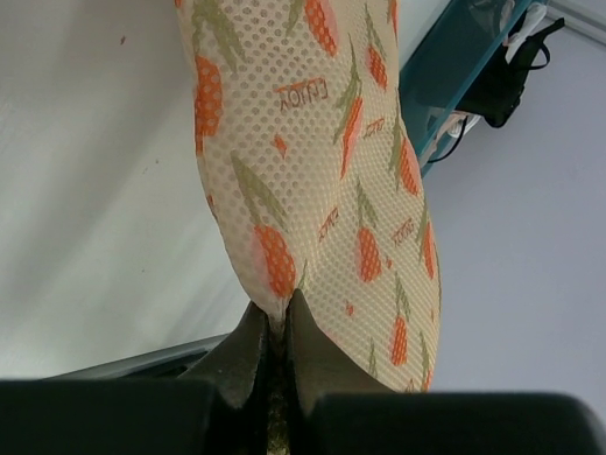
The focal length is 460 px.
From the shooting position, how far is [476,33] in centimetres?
56.5

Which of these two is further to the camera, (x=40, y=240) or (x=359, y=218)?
(x=40, y=240)

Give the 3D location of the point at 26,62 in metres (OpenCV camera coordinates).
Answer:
(-0.099, -0.059, 0.159)

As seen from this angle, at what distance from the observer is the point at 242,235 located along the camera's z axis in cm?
12.2

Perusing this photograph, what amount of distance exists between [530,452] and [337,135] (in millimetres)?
120

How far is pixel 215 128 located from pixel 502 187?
71.9 cm

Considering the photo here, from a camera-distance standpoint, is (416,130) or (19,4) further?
(416,130)

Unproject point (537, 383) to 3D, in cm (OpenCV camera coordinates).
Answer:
(35.9, 23.9, 70.4)

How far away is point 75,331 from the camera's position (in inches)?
11.60

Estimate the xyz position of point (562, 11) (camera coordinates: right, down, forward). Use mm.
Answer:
(411, -343, 747)

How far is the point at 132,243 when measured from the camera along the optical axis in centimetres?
29.1

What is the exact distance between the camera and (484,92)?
59.5 cm

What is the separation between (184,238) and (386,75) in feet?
0.661

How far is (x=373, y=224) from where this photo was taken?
0.630ft

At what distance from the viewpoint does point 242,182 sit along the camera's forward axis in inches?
4.84

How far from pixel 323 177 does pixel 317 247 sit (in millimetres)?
23

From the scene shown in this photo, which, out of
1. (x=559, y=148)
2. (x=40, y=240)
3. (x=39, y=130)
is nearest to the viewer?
(x=39, y=130)

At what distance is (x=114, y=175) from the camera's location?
23.7 centimetres

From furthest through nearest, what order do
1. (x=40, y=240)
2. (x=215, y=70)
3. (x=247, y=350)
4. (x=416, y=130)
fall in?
(x=416, y=130) > (x=40, y=240) > (x=215, y=70) > (x=247, y=350)

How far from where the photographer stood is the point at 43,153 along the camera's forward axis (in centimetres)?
18.9

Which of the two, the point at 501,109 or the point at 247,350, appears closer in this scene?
the point at 247,350

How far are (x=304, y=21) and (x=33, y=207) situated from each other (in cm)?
14.9

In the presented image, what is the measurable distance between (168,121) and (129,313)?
0.559 feet
